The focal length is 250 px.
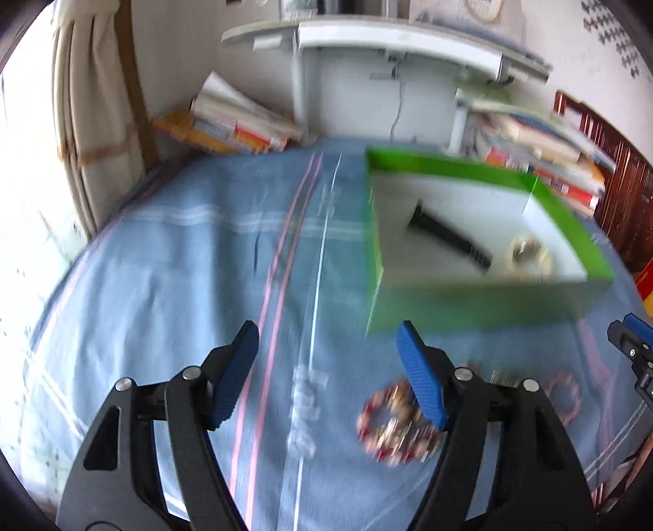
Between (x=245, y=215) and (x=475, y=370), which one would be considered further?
(x=245, y=215)

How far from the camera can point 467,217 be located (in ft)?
0.99

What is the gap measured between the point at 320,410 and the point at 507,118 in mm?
464

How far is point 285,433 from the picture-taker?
142mm

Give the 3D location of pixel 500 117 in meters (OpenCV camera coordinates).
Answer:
(0.295, -0.239, 0.296)

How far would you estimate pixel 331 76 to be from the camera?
458 mm

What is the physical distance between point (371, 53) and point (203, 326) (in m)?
0.58

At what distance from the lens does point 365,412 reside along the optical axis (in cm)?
15.1

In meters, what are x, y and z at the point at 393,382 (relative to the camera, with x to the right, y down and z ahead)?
(0.051, 0.093, 0.168)

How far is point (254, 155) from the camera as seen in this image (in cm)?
43.8

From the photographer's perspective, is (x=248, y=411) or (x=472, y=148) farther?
(x=472, y=148)

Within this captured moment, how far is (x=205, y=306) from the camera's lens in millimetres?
214

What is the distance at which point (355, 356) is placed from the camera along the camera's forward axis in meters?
0.18

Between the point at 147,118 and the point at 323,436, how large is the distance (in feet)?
1.92

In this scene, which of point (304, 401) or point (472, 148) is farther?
point (472, 148)

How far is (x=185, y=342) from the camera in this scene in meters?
0.19

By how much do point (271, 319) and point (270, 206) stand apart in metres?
0.17

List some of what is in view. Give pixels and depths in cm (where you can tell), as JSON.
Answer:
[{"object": "black rubber-strap watch", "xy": [449, 237], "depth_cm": 25.0}, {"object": "blue striped bedspread", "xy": [184, 266], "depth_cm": 25.2}, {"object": "cream plastic watch", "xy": [527, 255], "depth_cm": 22.0}, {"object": "white floor", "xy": [435, 260], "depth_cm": 24.6}, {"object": "pink beaded bracelet", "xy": [565, 396]}]
